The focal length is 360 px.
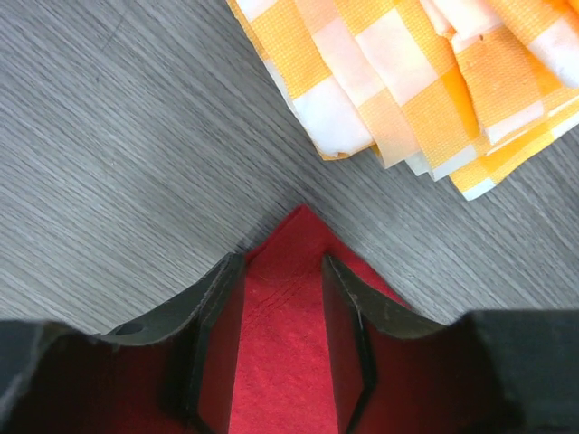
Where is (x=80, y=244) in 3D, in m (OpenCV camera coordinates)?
(-0.089, 0.011, 0.150)

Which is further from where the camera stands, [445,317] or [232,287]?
[445,317]

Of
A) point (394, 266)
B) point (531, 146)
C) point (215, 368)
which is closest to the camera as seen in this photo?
point (215, 368)

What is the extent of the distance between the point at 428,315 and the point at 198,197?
117mm

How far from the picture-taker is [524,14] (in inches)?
3.43

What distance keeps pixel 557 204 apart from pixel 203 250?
148 mm

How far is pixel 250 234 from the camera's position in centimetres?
14.8

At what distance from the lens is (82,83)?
0.408ft

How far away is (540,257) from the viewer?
0.154 metres

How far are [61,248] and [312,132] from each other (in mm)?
119

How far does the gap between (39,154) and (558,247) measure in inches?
8.50

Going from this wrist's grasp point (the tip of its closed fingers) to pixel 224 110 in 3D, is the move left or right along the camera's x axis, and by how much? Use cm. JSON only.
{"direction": "left", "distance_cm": 2.0}

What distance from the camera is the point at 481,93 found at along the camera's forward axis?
4.28 inches

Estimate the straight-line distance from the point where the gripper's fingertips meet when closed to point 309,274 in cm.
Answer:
1.4

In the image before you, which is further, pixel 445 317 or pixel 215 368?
pixel 445 317

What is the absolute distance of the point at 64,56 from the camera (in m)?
0.121

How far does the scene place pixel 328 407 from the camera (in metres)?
0.191

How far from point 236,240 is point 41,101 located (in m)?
0.088

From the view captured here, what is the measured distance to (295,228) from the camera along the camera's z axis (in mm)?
146

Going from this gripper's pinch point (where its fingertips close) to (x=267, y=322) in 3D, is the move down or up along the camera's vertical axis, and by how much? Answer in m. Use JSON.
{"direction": "down", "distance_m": 0.030}

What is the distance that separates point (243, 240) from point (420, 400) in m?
0.108

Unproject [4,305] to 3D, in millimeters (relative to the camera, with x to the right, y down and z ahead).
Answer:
(-132, 40, 162)

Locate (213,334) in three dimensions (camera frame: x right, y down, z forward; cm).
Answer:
(-1.8, 2.7, 8.4)

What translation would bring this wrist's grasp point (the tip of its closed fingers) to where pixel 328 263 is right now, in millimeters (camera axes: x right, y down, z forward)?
(17, -2, -20)

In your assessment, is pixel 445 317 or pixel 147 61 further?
pixel 445 317

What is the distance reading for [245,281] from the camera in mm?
154

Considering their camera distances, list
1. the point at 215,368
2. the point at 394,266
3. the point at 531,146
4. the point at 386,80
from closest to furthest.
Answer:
1. the point at 215,368
2. the point at 386,80
3. the point at 531,146
4. the point at 394,266
